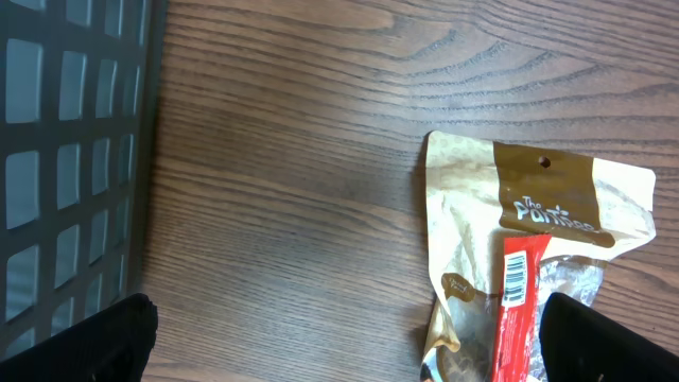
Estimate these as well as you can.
<question>Quick one, camera's view: which side of the tan snack pouch at x=507, y=190 is closer to the gripper, left or right?</question>
<answer>left</answer>
<question>Would pushing the tan snack pouch at x=507, y=190 toward the gripper mean moving it leftward in the camera's view?</question>
<answer>yes</answer>
<question>If this photo were rotated 90 degrees counterclockwise, would the white barcode at x=515, y=260 end up nearer the top or bottom?</question>
<answer>top</answer>
